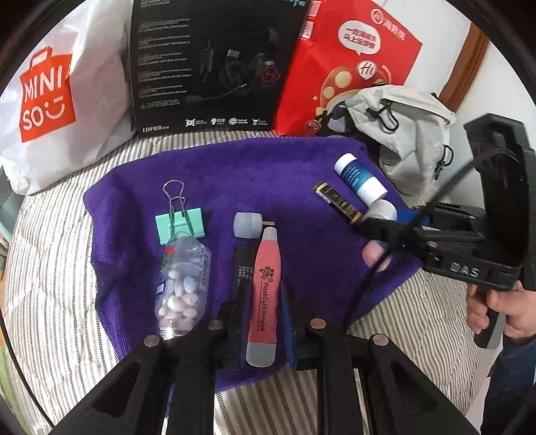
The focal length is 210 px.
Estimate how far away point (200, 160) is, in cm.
20.0
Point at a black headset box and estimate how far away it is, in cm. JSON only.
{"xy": [214, 67], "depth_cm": 18.9}
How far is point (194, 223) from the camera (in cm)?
17.1
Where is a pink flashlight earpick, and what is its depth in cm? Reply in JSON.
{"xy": [265, 294], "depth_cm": 11.4}
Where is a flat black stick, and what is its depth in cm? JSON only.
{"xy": [243, 264], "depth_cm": 16.3}
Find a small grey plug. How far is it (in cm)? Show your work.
Position in the image: (247, 225)
Endpoints: (233, 225), (262, 225)
Apparent size = 262 − 233 = 29 px
Real size ≈ 2.5 cm
Distance from the camera = focal length × real size / apparent size = 210 × 2.5 / 29 = 18.1 cm
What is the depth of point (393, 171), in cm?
28.9
